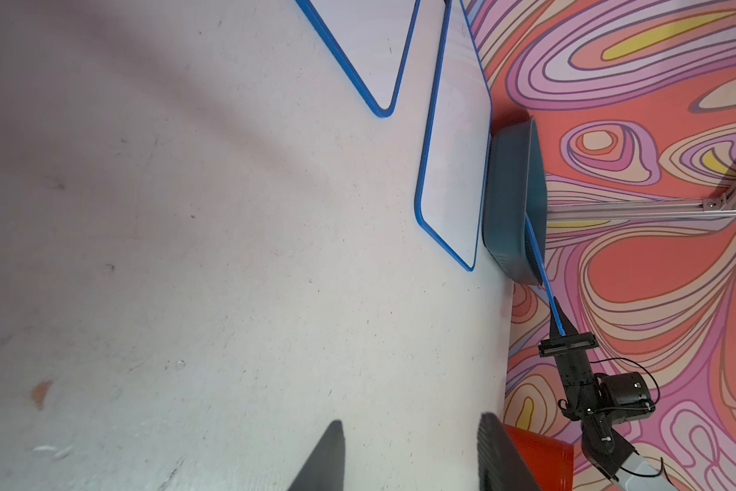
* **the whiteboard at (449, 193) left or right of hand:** right
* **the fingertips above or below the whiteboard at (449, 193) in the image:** below
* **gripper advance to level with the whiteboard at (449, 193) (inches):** 13
